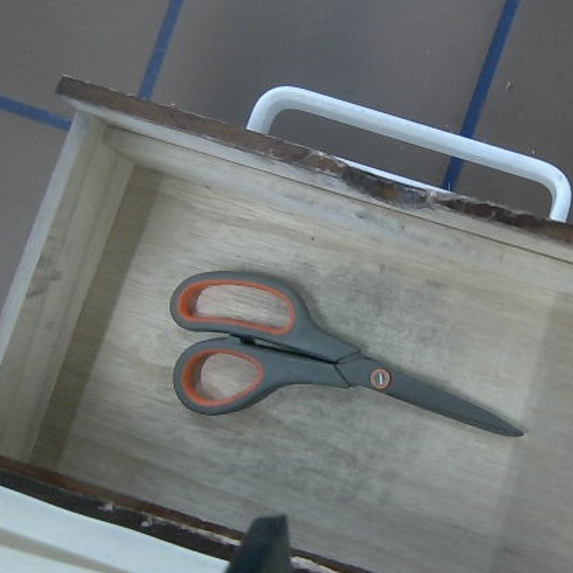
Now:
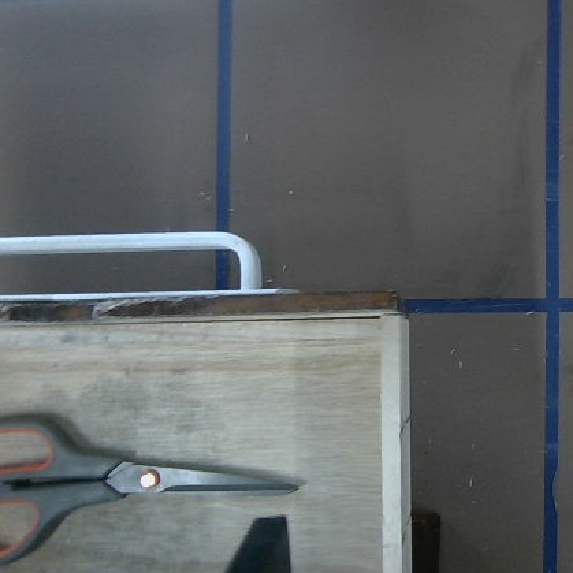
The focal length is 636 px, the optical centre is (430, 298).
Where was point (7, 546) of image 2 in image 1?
[212, 398]
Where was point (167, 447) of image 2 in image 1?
[400, 353]
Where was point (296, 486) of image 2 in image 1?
[520, 432]
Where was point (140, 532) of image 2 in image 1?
[349, 427]
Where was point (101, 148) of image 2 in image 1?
[364, 50]
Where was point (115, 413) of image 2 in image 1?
[359, 304]
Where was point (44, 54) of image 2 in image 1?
out of view
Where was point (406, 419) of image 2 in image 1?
out of view
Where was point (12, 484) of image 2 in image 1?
[242, 339]
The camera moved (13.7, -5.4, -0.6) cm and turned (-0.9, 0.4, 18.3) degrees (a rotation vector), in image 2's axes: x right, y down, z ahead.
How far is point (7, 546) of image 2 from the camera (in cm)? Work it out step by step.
Same point in image 1: (212, 398)
Lens distortion: small
Without the rotation = (212, 398) rotated by (0.9, -0.4, -18.3) degrees = (249, 452)
Parallax in x = 249 - 7 = 242 px
Pixels from centre = 249 - 430 = -181 px
Depth = (focal length · move right - pixels from centre · move ahead) / parallax = (636 · 13.7 - (-181) · (-0.6)) / 242 = (8713.2 - 108.6) / 242 = 8604.6 / 242 = 35.6 cm
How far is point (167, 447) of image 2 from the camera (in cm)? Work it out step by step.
Same point in image 1: (400, 353)
Lens distortion: small
Without the rotation = (400, 353) rotated by (0.9, -0.4, -18.3) degrees = (413, 350)
Parallax in x = 413 - 167 = 246 px
Pixels from centre = 413 - 430 = -17 px
Depth = (focal length · move right - pixels from centre · move ahead) / parallax = (636 · 13.7 - (-17) · (-0.6)) / 246 = (8713.2 - 10.2) / 246 = 8703 / 246 = 35.4 cm
